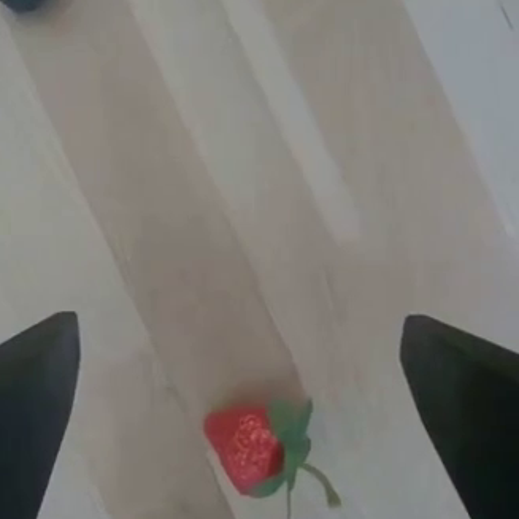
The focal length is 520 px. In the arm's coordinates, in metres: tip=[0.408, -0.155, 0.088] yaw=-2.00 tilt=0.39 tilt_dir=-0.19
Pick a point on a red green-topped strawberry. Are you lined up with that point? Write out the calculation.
Red green-topped strawberry: pixel (257, 435)
Going straight down, the gripper lands at: (236, 317)
Error right in the image ≈ 0.008 m
Error up in the image ≈ -0.038 m
Image right, in the arm's axes = (cos(yaw), sin(yaw)) = (cos(-2.00), sin(-2.00)) = (-0.416, -0.909)
Image up, in the arm's axes = (-sin(yaw), cos(yaw)) = (0.909, -0.416)
Move = error right · image right + error up · image up = 0.008 · (-0.416, -0.909) + (-0.038) · (0.909, -0.416) = (-0.038, 0.009) m
New position = tip + move = (0.408, -0.155) + (-0.038, 0.009) = (0.370, -0.146) m
Length of the move = √((-0.038)² + 0.009²) = 0.039 m
Lined up (within 0.02 m)? 0.039 ≥ 0.02, so no
